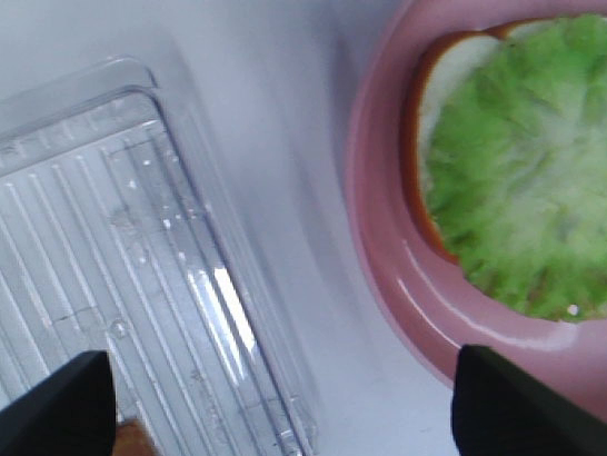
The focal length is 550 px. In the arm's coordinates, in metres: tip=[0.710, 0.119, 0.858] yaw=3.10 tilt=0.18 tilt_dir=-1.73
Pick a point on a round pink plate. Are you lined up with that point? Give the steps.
Round pink plate: pixel (587, 360)
Going straight down, the gripper lands at: (271, 260)
Offset right in the picture: about 0.143 m
Offset up in the picture: about -0.041 m
Picture right, in the arm's axes = (cos(yaw), sin(yaw)) = (cos(3.10), sin(3.10)) = (-0.999, 0.042)
Picture up, in the arm's axes = (-sin(yaw), cos(yaw)) = (-0.042, -0.999)
Move = offset right * picture right + offset up * picture up = 0.143 * (-0.999, 0.042) + (-0.041) * (-0.042, -0.999) = (-0.141, 0.047) m
Target = tip + move = (0.710, 0.119) + (-0.141, 0.047) = (0.569, 0.166) m
Distance to move = sqrt((-0.141)^2 + 0.047^2) = 0.149 m
Lined up (within 0.02 m)? 0.149 >= 0.02, so no
